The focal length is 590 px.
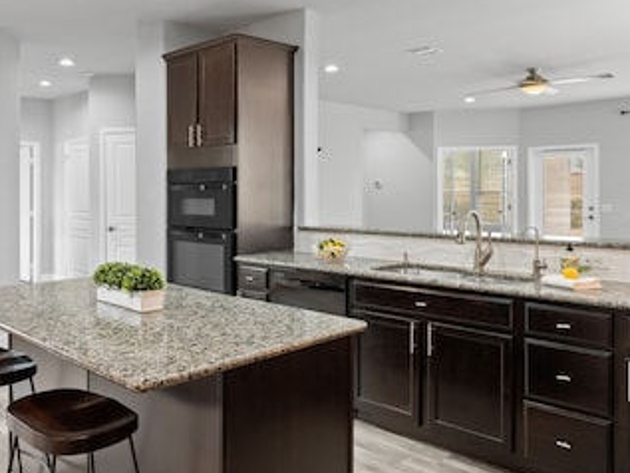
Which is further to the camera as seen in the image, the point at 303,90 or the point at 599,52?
the point at 599,52

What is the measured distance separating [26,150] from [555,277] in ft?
24.0

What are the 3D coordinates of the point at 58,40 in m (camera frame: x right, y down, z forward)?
(-2.39, -1.84, 5.10)

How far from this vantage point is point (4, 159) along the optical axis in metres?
4.79

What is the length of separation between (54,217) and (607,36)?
6.90 m

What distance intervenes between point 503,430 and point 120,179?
5.06 m

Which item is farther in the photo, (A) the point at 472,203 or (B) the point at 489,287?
(A) the point at 472,203

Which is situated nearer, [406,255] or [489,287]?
[489,287]

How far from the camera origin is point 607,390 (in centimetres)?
289

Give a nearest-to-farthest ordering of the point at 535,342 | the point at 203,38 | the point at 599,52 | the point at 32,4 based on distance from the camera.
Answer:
the point at 535,342, the point at 32,4, the point at 203,38, the point at 599,52

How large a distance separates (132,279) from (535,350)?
1.92m

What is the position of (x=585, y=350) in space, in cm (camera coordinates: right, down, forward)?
(115, 49, 293)

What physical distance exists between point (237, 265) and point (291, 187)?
0.83m

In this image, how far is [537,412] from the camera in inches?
121

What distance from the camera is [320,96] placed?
8.76 m

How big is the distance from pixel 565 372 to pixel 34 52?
526 cm

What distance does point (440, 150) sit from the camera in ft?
34.6

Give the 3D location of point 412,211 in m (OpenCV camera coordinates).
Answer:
(1.60, -0.47, 10.76)

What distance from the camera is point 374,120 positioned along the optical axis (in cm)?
1011

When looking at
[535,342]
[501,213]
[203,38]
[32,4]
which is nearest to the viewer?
[535,342]

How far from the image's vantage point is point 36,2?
13.2ft

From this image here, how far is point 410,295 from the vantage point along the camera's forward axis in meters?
3.40

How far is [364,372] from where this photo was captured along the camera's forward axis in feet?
11.9
